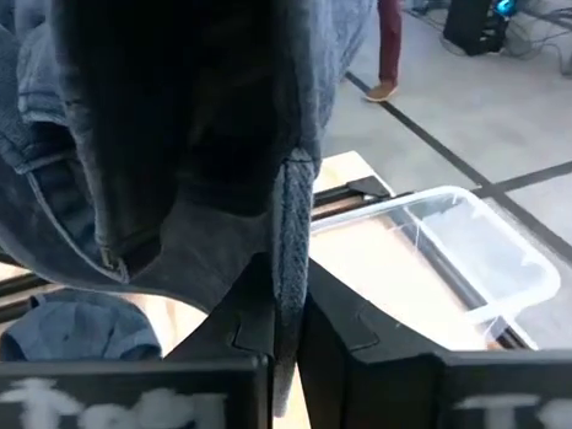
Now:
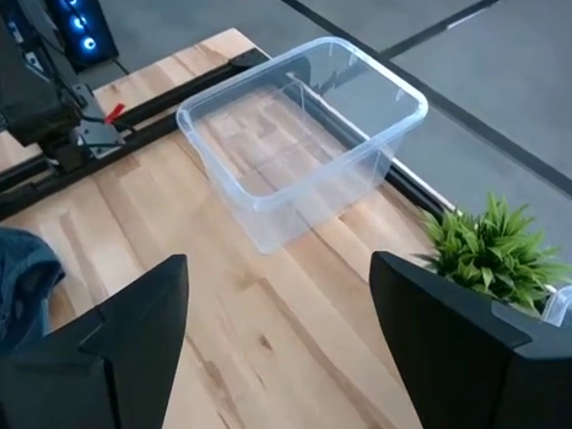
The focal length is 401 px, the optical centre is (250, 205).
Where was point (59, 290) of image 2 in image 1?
hidden
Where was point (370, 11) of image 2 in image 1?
[488, 142]
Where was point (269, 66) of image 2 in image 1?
[391, 206]
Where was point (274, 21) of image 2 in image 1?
[387, 137]
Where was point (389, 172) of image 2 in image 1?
[502, 334]
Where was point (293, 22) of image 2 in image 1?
[412, 144]
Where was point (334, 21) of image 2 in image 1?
[452, 149]
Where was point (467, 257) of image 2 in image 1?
out of view
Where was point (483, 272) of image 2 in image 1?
out of view
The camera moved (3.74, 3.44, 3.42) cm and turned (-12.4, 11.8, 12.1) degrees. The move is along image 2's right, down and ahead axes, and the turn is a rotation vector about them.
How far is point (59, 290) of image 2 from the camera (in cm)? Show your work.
Same point in image 1: hidden, so can't triangulate
Depth by eye ≈ 52.1 cm
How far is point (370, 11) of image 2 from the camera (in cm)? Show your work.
Same point in image 1: (488, 142)
Lens distortion: small
With the camera's turn undone = (488, 142) rotated by (12.4, -11.8, -12.1) degrees = (373, 19)
Parallax in y = 19 − 11 = 8 px, too small to triangulate
Depth by eye ≈ 232.5 cm
